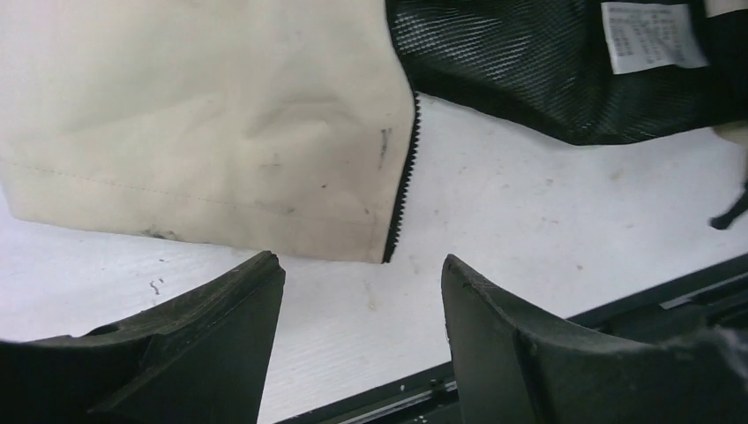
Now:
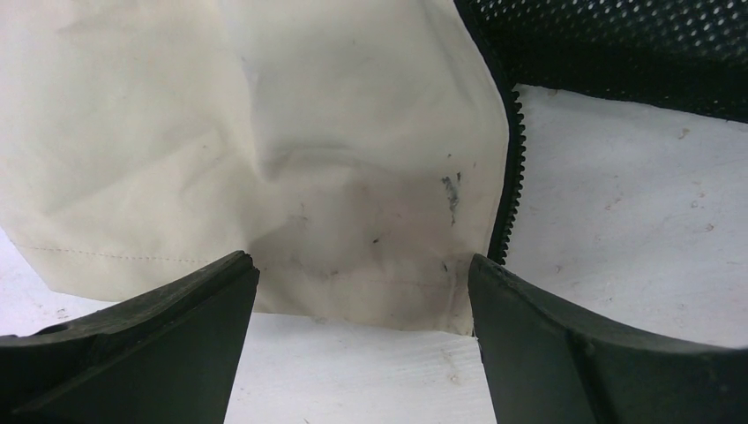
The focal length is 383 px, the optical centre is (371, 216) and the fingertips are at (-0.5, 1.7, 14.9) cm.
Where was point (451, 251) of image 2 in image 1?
[375, 196]
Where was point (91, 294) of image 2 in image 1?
[69, 222]
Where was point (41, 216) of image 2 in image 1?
[51, 135]
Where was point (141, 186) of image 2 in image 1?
[151, 125]
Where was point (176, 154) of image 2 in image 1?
[188, 103]
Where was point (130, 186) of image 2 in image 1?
[142, 123]
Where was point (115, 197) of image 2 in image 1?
[126, 130]
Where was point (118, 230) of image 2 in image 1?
[119, 160]
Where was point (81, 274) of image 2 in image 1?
[68, 198]
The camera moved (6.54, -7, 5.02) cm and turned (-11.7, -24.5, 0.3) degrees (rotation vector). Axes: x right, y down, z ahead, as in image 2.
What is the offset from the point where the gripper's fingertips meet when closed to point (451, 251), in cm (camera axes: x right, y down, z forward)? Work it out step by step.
Match in image 1: (375, 196)
Lens distortion: small
Without the rotation = (375, 196) rotated by (11.7, 24.5, -0.3) degrees = (554, 107)
Shift in y = 107 - 251 = -144 px
Pixels from centre = 107 - 216 = -109 px
Depth = (focal length × move down - pixels from centre × move ahead) / shift = (383 × (-7) - (-109) × 5.02) / (-144) = (-2681 - (-547.18)) / (-144) = -2133.82 / (-144) = 14.8 cm
Right of the camera = (x - centre x) × depth / focal length = (451 - 371) × 14.8 / 383 = 3.1 cm
Down from the camera = (y - centre y) × depth / focal length = (251 - 216) × 14.8 / 383 = 1.4 cm
Offset = (right, down, depth) - fingertips = (3.1, 1.4, 14.8) - (-0.5, 1.7, 14.9) = (3.6, -0.3, -0.1) cm
Between the fingers? maybe
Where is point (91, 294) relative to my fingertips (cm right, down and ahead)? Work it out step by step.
Match in image 1: (69, 222)
Lens distortion: small
Without the rotation = (69, 222) rotated by (11.7, 24.5, -0.3) degrees = (275, 149)
Shift in x = 275 - 91 = 184 px
Pixels from centre = 275 - 371 = -96 px
Depth = (focal length × move right - pixels from centre × move ahead) / shift = (383 × 6.54 - (-96) × 5.02) / 184 = (2504.82 - (-481.92)) / 184 = 2986.74 / 184 = 16.2 cm
Right of the camera ≈ -12.0 cm
Down from the camera ≈ 3.3 cm
Offset = (right, down, depth) - fingertips = (-12.0, 3.3, 16.2) - (-0.5, 1.7, 14.9) = (-11.5, 1.6, 1.3) cm
Between the fingers? no
